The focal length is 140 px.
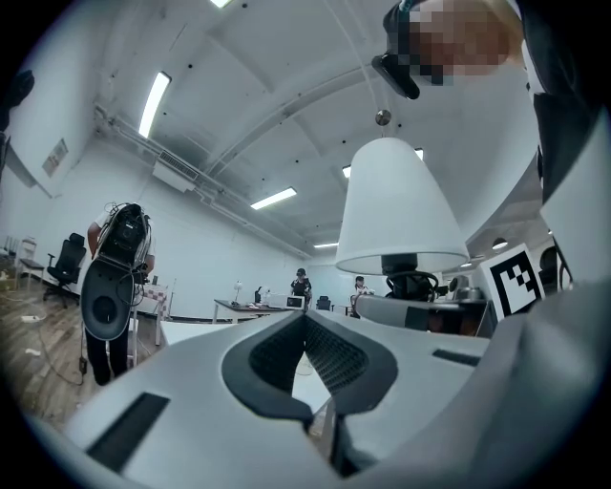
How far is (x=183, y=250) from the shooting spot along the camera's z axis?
108.19 inches

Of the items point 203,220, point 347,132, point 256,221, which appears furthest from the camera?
point 256,221

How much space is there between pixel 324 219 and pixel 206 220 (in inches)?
146.09

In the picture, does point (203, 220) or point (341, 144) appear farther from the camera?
point (203, 220)

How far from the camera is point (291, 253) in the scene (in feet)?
19.787

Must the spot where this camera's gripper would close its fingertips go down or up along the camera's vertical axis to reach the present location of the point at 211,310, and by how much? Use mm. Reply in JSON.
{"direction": "down", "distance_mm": 1655}

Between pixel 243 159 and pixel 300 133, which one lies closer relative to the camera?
pixel 300 133

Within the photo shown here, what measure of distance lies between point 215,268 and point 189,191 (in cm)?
206.7

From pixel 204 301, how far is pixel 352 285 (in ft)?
15.995

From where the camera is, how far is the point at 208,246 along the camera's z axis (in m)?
3.284

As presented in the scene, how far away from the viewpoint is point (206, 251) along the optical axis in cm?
322.5

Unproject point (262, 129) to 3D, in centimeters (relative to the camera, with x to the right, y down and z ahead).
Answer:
(-71.7, -189.0, 196.1)

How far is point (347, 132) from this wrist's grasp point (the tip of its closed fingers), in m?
2.879

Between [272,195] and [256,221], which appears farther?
[256,221]

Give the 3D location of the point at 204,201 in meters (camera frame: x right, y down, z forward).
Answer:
(-2.306, -0.960, 2.848)

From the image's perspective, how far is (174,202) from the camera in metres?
2.562

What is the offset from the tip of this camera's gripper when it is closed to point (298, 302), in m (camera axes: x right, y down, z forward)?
(-0.135, 0.976, 2.318)

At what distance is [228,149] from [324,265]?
5.215 metres

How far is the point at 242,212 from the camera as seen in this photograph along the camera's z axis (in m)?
3.986

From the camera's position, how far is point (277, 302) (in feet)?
7.739

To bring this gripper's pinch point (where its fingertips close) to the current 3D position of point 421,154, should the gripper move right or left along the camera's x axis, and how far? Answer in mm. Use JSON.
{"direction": "right", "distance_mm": 1539}

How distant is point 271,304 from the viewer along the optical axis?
91.88 inches

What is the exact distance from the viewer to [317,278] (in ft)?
19.809

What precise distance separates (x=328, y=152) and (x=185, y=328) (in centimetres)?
317.9

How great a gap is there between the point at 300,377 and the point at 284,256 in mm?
5276

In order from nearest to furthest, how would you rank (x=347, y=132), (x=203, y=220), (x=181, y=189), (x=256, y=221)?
(x=347, y=132) < (x=181, y=189) < (x=203, y=220) < (x=256, y=221)

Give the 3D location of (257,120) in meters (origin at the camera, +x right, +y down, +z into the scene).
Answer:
(-0.761, -1.944, 1.806)
